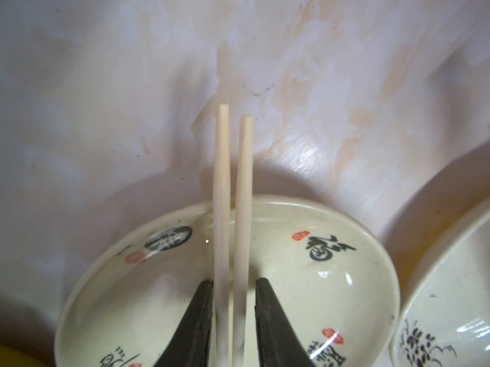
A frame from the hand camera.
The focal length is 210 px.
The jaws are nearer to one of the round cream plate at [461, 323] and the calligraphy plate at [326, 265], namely the calligraphy plate.
